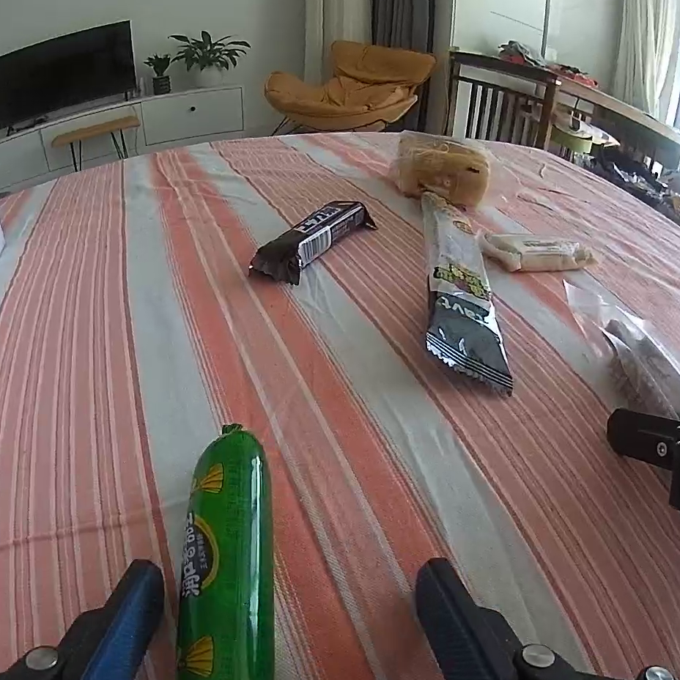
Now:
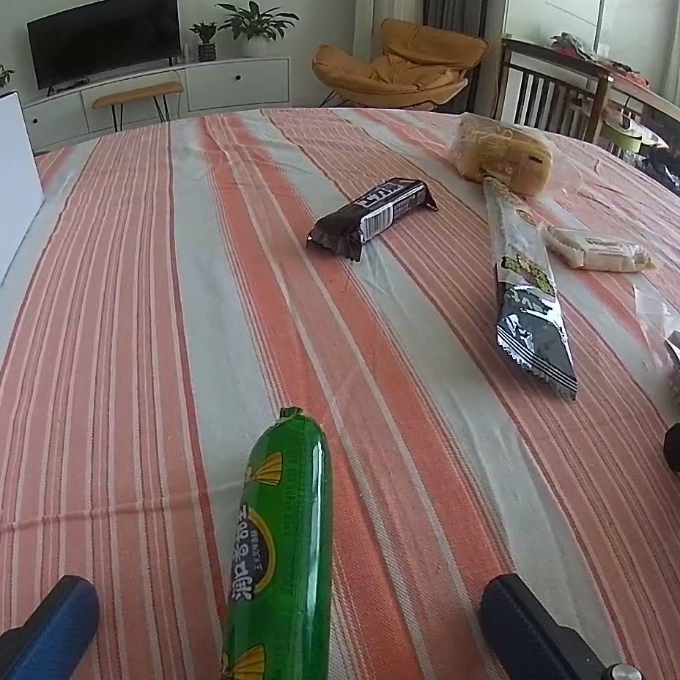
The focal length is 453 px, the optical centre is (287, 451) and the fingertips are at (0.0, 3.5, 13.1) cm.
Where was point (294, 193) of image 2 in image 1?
[239, 225]
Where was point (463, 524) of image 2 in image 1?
[400, 520]
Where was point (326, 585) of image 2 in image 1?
[269, 581]
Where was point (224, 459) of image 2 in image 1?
[174, 478]
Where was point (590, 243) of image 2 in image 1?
[527, 246]
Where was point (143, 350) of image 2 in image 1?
[99, 384]
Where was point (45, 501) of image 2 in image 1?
[14, 526]
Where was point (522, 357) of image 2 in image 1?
[454, 361]
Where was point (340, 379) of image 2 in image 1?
[280, 397]
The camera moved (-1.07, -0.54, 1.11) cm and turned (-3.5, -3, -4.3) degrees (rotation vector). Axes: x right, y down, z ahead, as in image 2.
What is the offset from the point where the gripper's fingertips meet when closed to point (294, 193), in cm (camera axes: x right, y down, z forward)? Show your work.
Same point in image 1: (239, 225)
Lens distortion: too large to triangulate
Depth by eye ≈ 25.7 cm
Right of the camera ≈ 0.5 cm
Down from the camera ≈ -16.6 cm
Offset = (right, down, depth) − fingertips = (0.5, -16.6, 25.7) − (0.0, 3.5, 13.1) = (0.5, -20.1, 12.6) cm
Between the fingers? no
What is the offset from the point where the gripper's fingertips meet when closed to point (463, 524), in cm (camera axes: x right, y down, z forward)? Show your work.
Same point in image 1: (400, 520)
Lens distortion: too large to triangulate
Depth by eye ≈ 12.4 cm
Right of the camera ≈ 5.1 cm
Down from the camera ≈ 2.1 cm
Offset = (right, down, depth) − fingertips = (5.1, 2.1, 12.4) − (0.0, 3.5, 13.1) = (5.1, -1.4, -0.7) cm
Between the fingers? no
